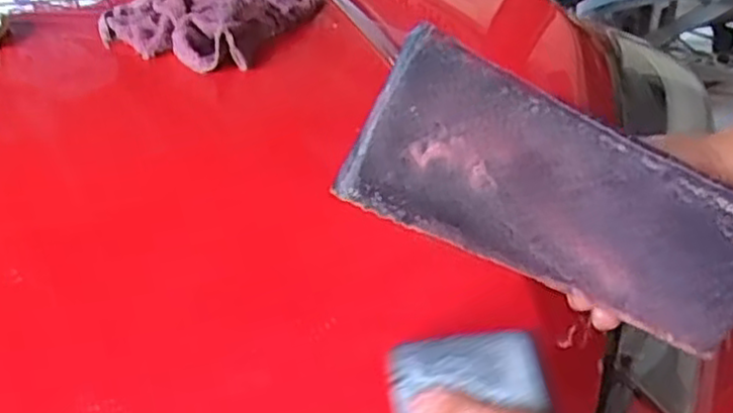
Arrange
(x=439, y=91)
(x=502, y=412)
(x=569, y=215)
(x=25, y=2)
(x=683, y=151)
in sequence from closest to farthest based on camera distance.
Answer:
1. (x=502, y=412)
2. (x=439, y=91)
3. (x=569, y=215)
4. (x=683, y=151)
5. (x=25, y=2)

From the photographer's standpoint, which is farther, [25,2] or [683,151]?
[25,2]

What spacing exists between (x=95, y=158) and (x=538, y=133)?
0.28 meters

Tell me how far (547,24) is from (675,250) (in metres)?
0.84

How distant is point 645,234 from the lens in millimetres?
377

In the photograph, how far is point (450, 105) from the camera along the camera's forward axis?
33.6 centimetres

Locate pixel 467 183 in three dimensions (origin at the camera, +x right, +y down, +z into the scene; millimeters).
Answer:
(46, -11, 349)

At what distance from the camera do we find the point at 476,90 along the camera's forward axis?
33.6 cm

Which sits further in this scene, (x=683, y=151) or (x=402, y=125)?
(x=683, y=151)

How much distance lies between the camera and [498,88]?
338mm

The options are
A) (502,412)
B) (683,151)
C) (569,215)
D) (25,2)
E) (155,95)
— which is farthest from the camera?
(25,2)

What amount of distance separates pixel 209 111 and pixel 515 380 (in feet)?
0.98

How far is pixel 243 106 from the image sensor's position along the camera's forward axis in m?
0.52

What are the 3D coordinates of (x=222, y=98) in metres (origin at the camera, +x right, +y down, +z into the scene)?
(-0.104, -0.078, 0.511)

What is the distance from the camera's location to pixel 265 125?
538 mm

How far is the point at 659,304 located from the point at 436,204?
134 millimetres

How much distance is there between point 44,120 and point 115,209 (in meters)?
0.07

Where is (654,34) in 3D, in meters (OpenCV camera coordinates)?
(0.878, -0.531, 2.368)

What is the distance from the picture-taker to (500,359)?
12.51 inches

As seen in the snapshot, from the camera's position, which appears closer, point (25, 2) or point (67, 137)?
point (67, 137)

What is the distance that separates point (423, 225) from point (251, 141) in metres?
0.23

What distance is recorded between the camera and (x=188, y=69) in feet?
1.65

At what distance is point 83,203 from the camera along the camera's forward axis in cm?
44.5
